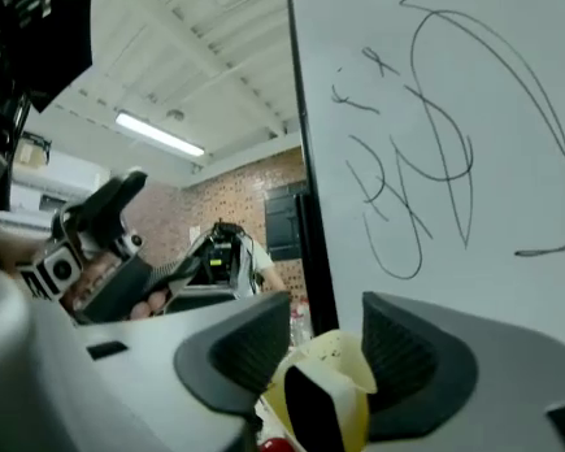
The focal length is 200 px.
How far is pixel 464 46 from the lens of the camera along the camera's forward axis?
0.059 m

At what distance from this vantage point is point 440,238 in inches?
4.05

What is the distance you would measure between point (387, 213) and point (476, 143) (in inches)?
3.28

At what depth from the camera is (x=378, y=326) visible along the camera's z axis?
0.085 m

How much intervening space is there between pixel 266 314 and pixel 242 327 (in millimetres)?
17

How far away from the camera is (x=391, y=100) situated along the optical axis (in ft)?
0.400

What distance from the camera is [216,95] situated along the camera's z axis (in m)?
2.097

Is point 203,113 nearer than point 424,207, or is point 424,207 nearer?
point 424,207

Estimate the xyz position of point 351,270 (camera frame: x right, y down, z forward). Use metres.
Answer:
(0.067, 0.046, 0.187)

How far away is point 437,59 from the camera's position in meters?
0.079

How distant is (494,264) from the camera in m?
0.072

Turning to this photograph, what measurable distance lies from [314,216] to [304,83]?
19.8cm

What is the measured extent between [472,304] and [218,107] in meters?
2.920

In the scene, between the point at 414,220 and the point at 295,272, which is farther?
the point at 295,272

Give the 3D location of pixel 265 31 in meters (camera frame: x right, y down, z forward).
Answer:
(-0.253, -1.718, 1.289)

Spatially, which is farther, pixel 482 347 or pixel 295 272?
pixel 295 272

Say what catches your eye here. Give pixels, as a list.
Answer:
- eraser (320, 416)

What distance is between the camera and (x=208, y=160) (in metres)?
3.568
